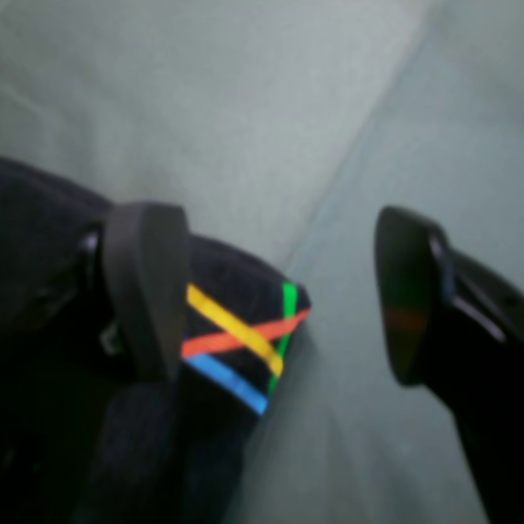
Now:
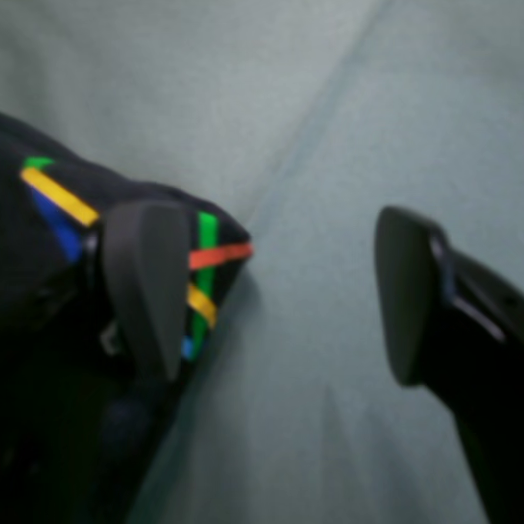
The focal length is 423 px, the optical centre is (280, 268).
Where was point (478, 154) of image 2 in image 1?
[507, 198]
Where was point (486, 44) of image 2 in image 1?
[508, 92]
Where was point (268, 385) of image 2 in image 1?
[313, 430]
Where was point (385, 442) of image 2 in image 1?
[430, 484]
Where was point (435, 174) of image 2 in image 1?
[466, 219]
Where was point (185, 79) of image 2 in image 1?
[222, 134]
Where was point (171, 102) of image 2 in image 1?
[211, 157]
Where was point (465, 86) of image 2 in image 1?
[490, 133]
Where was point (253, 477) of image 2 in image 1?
[302, 521]
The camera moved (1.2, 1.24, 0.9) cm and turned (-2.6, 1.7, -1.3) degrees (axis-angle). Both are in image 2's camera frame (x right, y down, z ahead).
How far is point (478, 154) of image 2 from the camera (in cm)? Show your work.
Match in image 1: (507, 198)
Lens distortion: small
Without the rotation = (507, 198) rotated by (2.6, -1.7, 1.3) degrees = (495, 184)
Shift in y = 184 − 154 = 30 px
Pixels from centre = 184 − 268 = -84 px
Depth = (focal length × move down − pixels from centre × move ahead) / shift = (423 × 1.24 − (-84) × 0.9) / 30 = (524.52 − (-75.6)) / 30 = 600.12 / 30 = 20.0 cm
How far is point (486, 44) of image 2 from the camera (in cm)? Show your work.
Match in image 1: (508, 92)
Lens distortion: small
Without the rotation = (508, 92) rotated by (2.6, -1.7, 1.3) degrees = (500, 77)
Shift in y = 77 − 44 = 33 px
Pixels from centre = 77 − 268 = -191 px
Depth = (focal length × move down − pixels from centre × move ahead) / shift = (423 × 1.24 − (-191) × 0.9) / 33 = (524.52 − (-171.9)) / 33 = 696.42 / 33 = 21.1 cm
